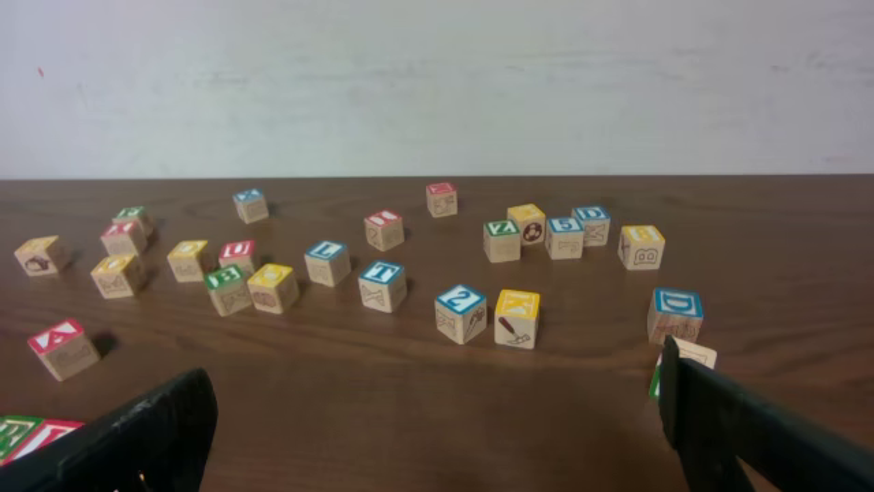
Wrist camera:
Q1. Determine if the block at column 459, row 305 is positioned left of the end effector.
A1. No.

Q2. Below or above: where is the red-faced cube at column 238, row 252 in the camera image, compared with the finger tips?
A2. Above.

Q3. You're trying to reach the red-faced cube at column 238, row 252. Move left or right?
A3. Left.

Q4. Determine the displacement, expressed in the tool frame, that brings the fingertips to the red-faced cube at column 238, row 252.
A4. Left: 0.189 metres, down: 0.112 metres, forward: 0.310 metres.

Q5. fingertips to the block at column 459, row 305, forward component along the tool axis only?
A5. 0.213 metres.

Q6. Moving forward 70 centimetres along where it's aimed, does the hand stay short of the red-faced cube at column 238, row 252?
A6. No.

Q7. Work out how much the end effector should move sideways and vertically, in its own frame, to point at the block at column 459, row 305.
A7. Right: 0.019 metres, down: 0.109 metres.

